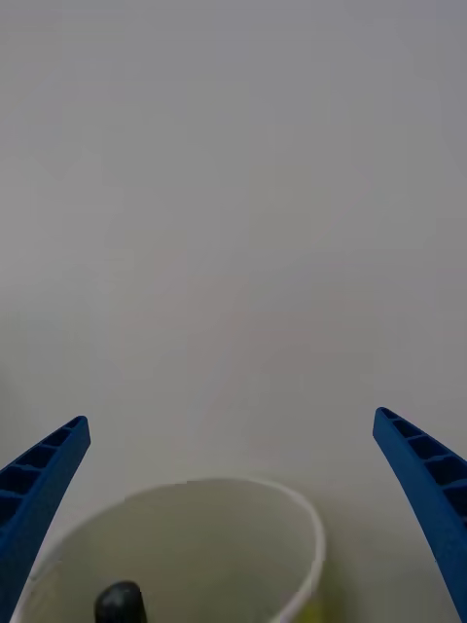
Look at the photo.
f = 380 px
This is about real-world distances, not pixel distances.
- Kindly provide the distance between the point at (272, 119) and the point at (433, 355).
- 22.3 cm
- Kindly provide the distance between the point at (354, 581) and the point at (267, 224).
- 30.6 cm
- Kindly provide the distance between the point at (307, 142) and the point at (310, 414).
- 21.9 cm
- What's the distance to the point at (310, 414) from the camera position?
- 31.6 cm
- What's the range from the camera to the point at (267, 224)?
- 32.5 cm
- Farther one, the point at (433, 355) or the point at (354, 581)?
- the point at (354, 581)
